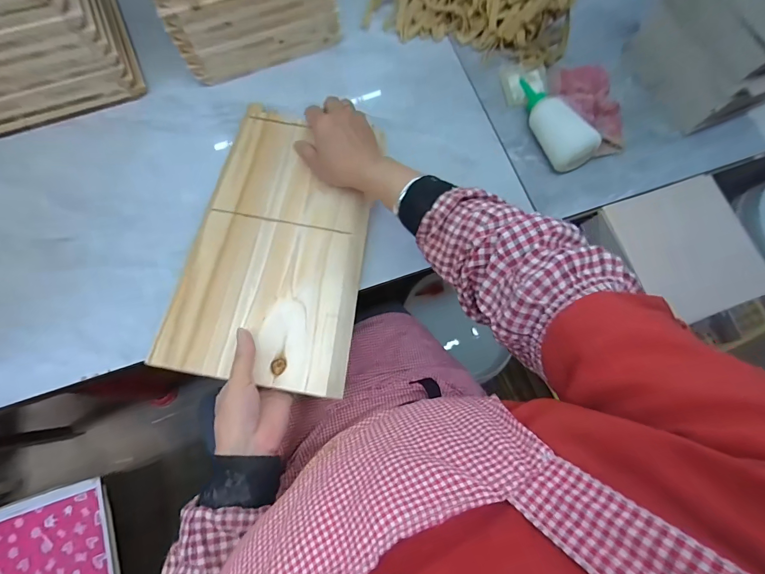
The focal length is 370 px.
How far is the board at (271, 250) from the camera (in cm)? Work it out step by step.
Edges: (301, 121), (201, 376)
Real size ~ 35.2 cm
Size in pixels = sqrt((301 - 201)**2 + (376 - 121)**2) = 274 px
Distance = focal length * real size / size in pixels = 370 * 35.2 / 274 = 47.5 cm
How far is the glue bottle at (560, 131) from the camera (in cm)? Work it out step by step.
Edges: (519, 80), (597, 150)
Real size ~ 15.2 cm
Size in pixels = sqrt((597 - 519)**2 + (150 - 80)**2) = 105 px
Distance = focal length * real size / size in pixels = 370 * 15.2 / 105 = 53.6 cm
